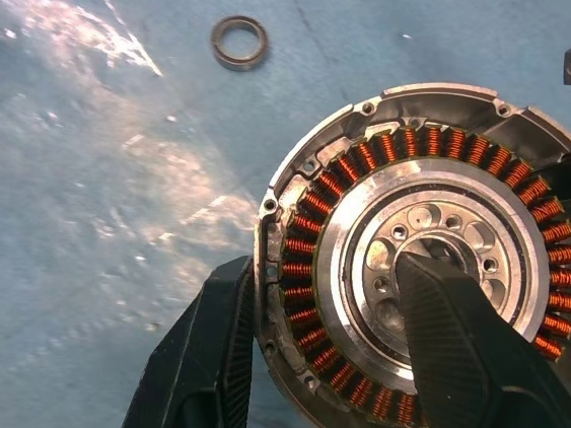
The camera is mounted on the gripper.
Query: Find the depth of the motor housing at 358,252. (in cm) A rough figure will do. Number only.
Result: 10
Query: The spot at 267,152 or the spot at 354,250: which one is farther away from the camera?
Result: spot at 267,152
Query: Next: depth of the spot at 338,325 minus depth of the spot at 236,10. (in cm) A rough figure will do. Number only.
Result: -4
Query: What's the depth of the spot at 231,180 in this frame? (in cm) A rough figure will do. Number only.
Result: 13
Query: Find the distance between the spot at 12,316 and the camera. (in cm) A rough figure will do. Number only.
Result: 12
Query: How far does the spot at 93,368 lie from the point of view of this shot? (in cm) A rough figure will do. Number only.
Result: 12
